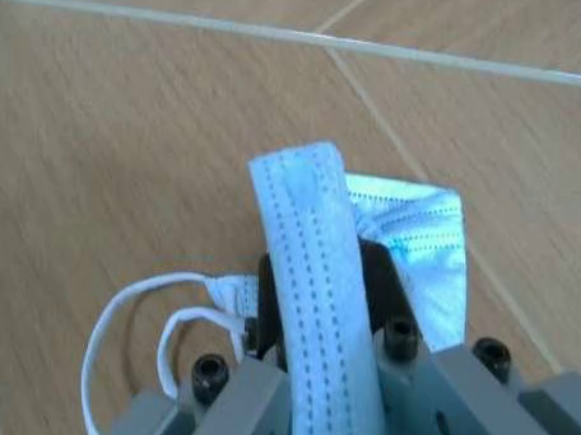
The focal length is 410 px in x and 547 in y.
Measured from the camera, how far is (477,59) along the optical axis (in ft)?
0.547

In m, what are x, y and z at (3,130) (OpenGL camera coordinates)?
(-0.118, 0.027, -0.162)

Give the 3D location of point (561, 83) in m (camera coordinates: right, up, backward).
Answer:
(0.104, 0.039, -0.163)

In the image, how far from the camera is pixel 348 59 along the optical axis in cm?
16.8

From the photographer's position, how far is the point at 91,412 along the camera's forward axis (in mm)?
129

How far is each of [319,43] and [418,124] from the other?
0.047 metres

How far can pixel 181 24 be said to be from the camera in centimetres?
17.6

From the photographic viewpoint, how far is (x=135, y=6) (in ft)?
0.589

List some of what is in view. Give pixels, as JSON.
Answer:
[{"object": "pale-blue face mask", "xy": [317, 307]}]

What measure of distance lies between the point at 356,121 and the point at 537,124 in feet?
0.221

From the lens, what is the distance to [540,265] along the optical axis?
0.464ft

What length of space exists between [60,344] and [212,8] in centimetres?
11.8

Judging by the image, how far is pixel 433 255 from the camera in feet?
0.418

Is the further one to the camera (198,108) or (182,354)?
(198,108)

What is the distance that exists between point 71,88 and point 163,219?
0.207 feet

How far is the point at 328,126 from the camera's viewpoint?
0.159m

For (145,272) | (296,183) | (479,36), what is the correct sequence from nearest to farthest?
1. (296,183)
2. (145,272)
3. (479,36)
